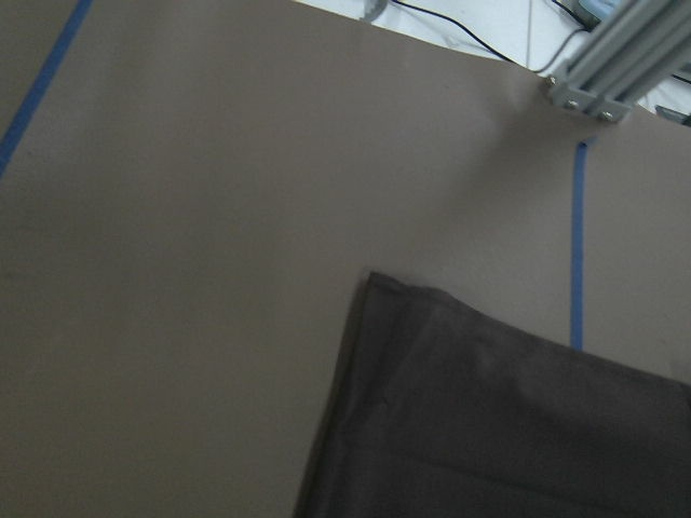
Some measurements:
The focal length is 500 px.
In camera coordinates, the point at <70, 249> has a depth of 30.2 cm.
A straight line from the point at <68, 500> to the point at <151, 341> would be 9.1 cm long.
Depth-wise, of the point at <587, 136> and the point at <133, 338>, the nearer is the point at <133, 338>.
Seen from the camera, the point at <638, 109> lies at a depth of 45.4 cm.
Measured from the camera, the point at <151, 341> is 29.6 cm away.
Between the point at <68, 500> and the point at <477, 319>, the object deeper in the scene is the point at <477, 319>.
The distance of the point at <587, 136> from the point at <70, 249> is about 40.6 cm.
